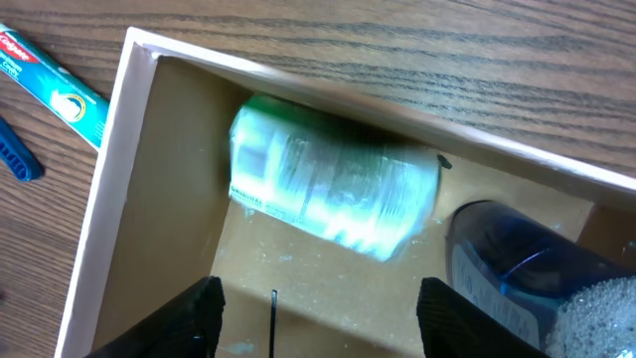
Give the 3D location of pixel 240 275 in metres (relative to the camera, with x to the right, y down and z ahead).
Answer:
(-0.044, 0.058, 0.190)

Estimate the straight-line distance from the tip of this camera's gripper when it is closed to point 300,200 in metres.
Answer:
0.05

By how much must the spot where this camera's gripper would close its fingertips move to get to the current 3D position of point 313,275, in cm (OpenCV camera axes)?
(-0.1, 2.1, 8.9)

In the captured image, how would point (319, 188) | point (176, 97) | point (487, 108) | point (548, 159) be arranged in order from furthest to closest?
point (487, 108) → point (319, 188) → point (176, 97) → point (548, 159)

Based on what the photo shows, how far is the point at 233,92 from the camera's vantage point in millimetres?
137

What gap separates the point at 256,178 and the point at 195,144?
0.106 ft

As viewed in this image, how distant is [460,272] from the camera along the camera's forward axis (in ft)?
0.48

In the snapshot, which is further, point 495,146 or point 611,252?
point 611,252

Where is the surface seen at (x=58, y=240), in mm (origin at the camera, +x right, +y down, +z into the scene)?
(-166, 40, 206)

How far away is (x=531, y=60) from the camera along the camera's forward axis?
159 millimetres

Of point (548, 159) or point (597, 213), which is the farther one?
point (597, 213)

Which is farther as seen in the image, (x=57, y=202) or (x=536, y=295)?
(x=57, y=202)

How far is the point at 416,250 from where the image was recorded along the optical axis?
175mm

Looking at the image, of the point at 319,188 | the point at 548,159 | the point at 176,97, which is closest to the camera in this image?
the point at 548,159

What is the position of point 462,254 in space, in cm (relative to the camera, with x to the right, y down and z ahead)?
(6.6, 3.4, 14.4)

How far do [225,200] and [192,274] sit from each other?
1.63 inches

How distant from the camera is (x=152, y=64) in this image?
82 millimetres

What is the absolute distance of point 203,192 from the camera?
0.14 meters

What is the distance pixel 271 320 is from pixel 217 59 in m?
0.16

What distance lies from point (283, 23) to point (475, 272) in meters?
0.15

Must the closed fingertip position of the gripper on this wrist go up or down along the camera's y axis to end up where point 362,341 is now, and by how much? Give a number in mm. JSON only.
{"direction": "down", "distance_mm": 59}

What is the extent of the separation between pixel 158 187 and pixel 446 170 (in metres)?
0.14

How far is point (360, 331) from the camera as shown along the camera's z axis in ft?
0.60

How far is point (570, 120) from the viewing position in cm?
15.9

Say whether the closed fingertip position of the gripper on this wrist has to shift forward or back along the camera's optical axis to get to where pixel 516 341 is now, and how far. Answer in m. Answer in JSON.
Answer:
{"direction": "back", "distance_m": 0.037}

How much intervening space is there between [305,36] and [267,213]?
96mm

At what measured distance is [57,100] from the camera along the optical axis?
174mm
